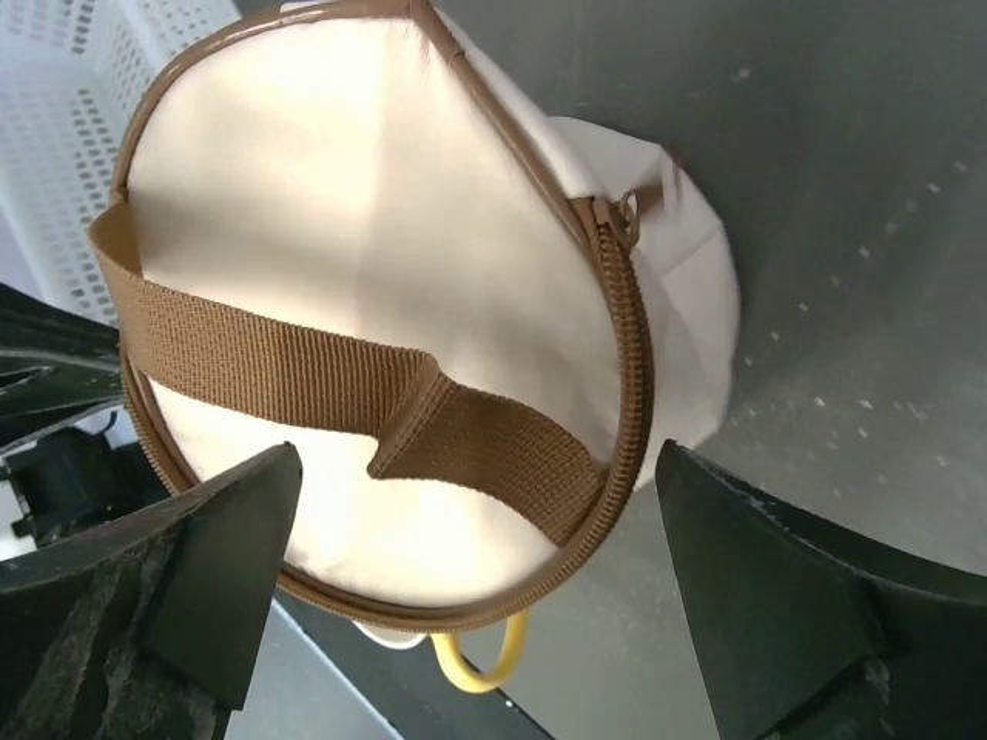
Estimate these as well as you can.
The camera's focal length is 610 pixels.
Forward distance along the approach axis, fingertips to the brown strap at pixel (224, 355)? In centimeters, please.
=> Along the tool axis, the brown strap at pixel (224, 355) sits beyond the tool tip by 0.8 cm.
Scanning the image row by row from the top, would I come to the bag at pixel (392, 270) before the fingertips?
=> Yep.
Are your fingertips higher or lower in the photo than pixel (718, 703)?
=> In the photo, the fingertips appear higher than pixel (718, 703).
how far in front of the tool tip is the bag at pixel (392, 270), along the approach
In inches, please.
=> To be level with the bag at pixel (392, 270), the gripper must still advance 1.2 in.
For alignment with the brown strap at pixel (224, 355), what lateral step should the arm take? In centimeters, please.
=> I need to move sideways to line up with the brown strap at pixel (224, 355), and the move is 5.6 cm to the left.
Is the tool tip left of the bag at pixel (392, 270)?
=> nope
